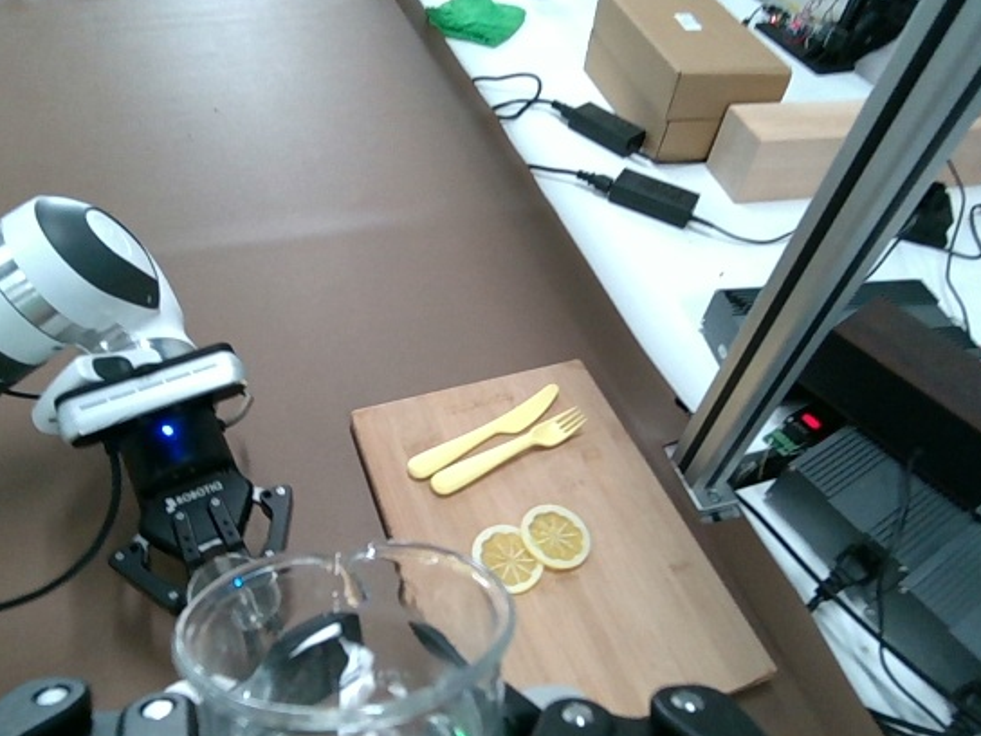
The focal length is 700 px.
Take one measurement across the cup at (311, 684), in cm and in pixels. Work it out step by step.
True size: about 5.4 cm
Endpoints: (190, 684), (502, 684)
Size in the image = 502 - 190 = 312 px
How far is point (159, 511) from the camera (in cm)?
44.2
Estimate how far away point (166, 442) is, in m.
0.45
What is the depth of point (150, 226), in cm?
82.8
